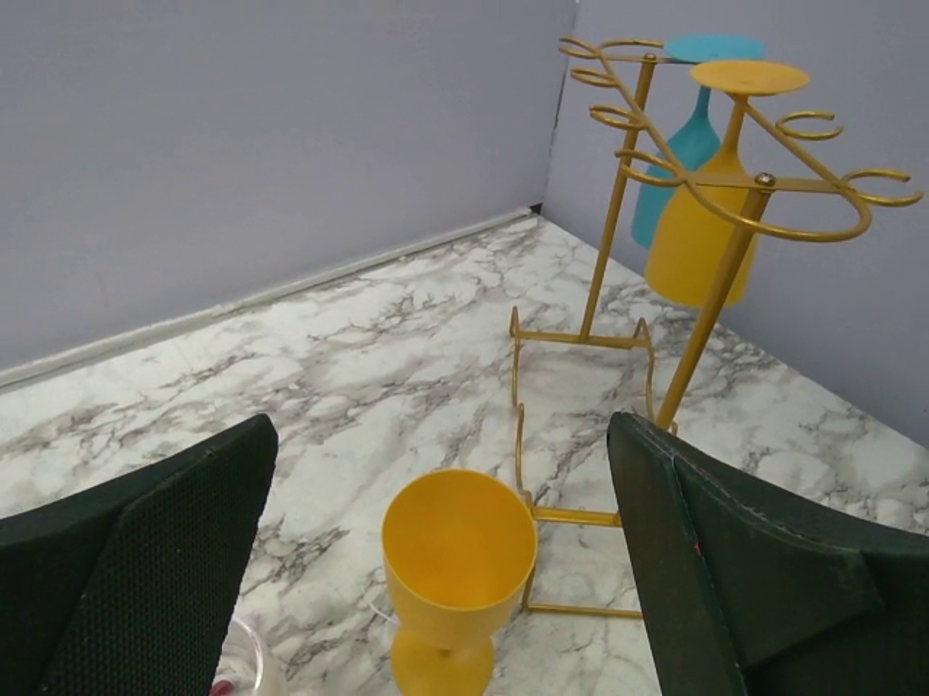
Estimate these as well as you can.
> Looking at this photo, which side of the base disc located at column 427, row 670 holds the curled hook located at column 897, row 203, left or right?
right
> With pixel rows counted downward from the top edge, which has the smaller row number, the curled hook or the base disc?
the curled hook
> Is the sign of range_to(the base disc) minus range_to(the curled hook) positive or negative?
positive
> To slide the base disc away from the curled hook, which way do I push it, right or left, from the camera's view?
left
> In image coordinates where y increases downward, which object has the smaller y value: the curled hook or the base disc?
the curled hook
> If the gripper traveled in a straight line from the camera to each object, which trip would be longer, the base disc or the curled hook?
the base disc
